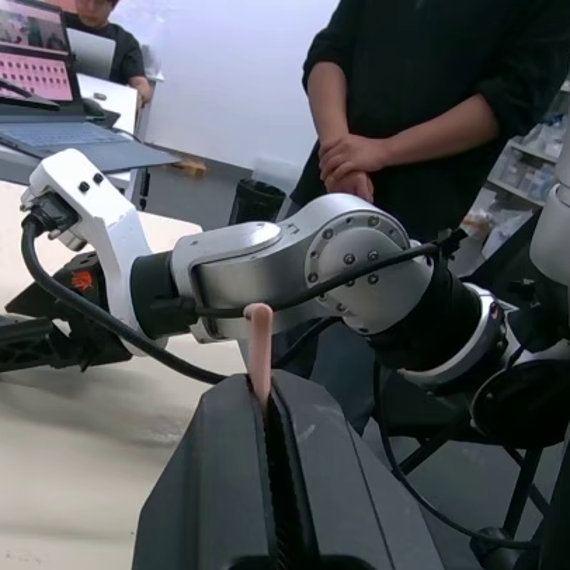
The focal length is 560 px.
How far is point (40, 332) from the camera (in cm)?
30.1
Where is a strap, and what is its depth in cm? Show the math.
Pixel: (259, 348)
Edge pixels: (259, 303), (259, 402)
Apparent span = 402 - 303 = 99 px
Physical span ≈ 1.5 cm
Distance from the camera = focal length × physical span / apparent span = 560 × 1.5 / 99 = 8.5 cm
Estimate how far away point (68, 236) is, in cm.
30.2
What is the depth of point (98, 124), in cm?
107.5
